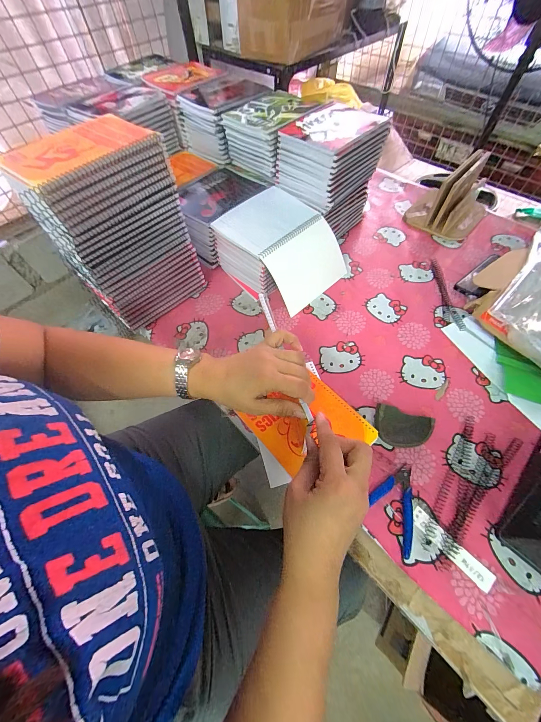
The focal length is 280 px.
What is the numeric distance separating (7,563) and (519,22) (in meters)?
1.65

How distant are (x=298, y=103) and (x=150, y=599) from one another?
0.89 m

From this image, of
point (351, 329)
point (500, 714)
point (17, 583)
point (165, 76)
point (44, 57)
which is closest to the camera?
point (17, 583)

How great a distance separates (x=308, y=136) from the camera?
565mm

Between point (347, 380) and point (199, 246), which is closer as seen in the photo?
point (347, 380)

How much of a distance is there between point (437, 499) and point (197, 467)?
0.38m

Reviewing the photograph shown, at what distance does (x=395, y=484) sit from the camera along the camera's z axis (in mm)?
423

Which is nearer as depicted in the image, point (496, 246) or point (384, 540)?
point (384, 540)

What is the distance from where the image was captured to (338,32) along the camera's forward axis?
3.500 ft

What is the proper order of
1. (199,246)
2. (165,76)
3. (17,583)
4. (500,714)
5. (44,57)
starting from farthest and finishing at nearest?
(44,57) → (165,76) → (199,246) → (500,714) → (17,583)

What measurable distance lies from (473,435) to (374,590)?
2.454ft

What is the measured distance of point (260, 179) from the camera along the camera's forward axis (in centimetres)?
69.6

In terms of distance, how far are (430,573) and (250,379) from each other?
0.36m

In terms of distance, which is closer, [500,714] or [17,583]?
[17,583]

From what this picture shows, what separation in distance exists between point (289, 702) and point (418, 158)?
6.734ft

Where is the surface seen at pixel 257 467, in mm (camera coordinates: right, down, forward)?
(-52, 433, 1121)

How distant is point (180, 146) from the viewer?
0.79 metres

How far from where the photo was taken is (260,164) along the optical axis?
2.177ft

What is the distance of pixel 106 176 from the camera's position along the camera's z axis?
399mm

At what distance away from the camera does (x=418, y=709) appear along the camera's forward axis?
29.24 inches

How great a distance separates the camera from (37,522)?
0.19m

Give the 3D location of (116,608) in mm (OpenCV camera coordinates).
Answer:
(-101, 162, 181)

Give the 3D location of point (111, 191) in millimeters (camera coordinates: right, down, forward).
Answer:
(-239, -255, 414)
